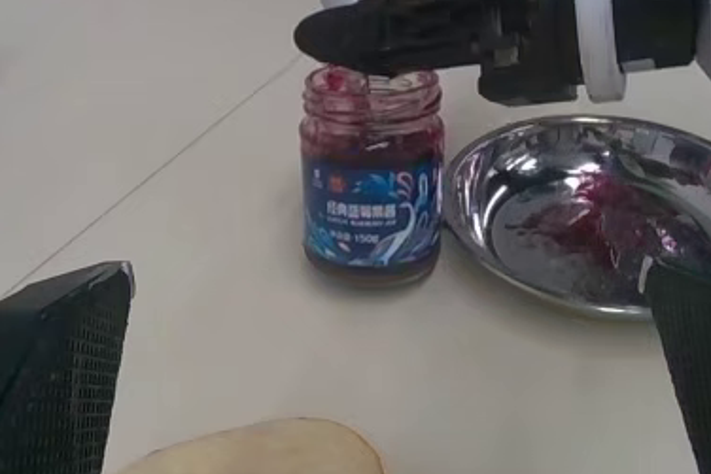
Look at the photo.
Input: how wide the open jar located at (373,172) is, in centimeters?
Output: 5.4
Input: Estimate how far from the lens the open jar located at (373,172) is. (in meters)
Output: 0.277
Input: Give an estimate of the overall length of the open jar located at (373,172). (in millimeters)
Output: 82
